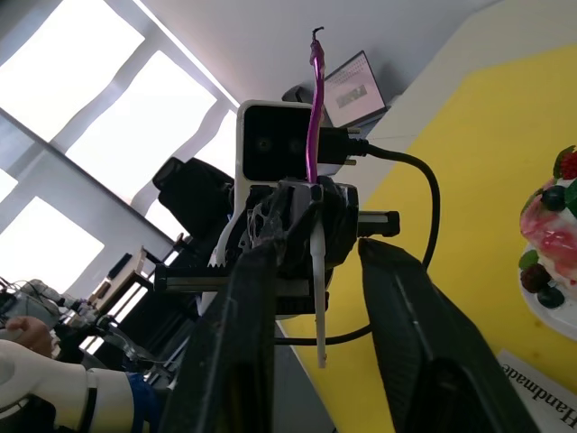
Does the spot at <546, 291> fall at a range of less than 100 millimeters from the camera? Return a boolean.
False
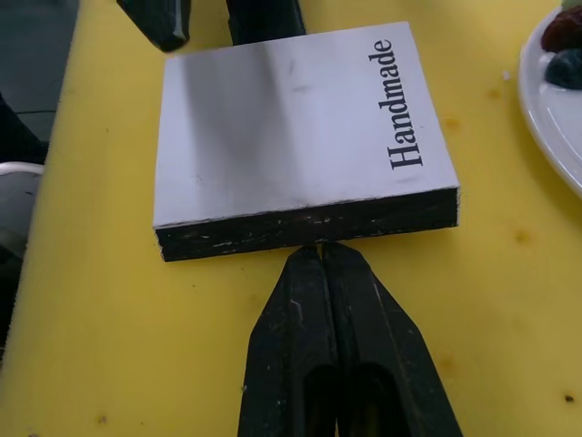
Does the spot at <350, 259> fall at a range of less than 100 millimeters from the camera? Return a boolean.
True
